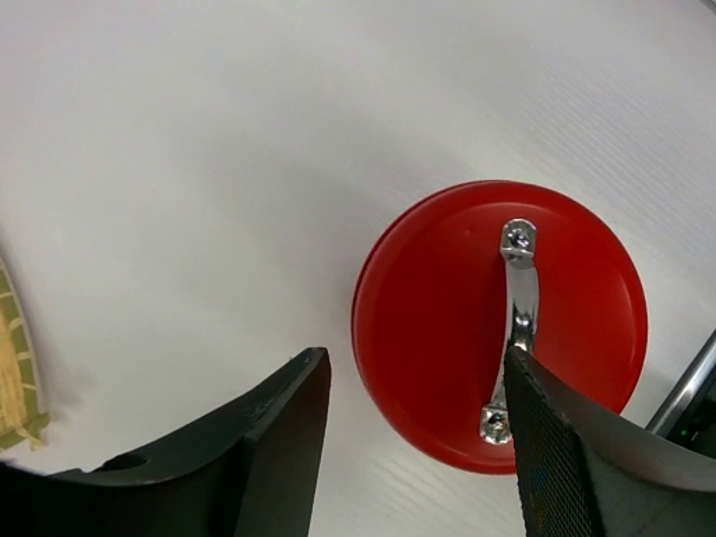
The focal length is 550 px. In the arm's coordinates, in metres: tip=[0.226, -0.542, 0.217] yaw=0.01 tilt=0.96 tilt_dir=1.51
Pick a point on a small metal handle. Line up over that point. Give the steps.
Small metal handle: pixel (518, 233)
Spot straight below the gripper: (401, 355)
Error right in the image ≈ 0.038 m
Error up in the image ≈ 0.042 m
Image right, in the arm's axes = (cos(yaw), sin(yaw)) = (cos(0.01), sin(0.01)) = (1.000, 0.010)
Image up, in the arm's axes = (-sin(yaw), cos(yaw)) = (-0.010, 1.000)
Move = error right * image right + error up * image up = 0.038 * (1.000, 0.010) + 0.042 * (-0.010, 1.000) = (0.038, 0.042) m
Goal = tip + move = (0.226, -0.542) + (0.038, 0.042) = (0.264, -0.500) m
Distance to move = sqrt(0.038^2 + 0.042^2) = 0.057 m
Lined up to begin with (within 0.02 m)? 0.057 >= 0.02, so no
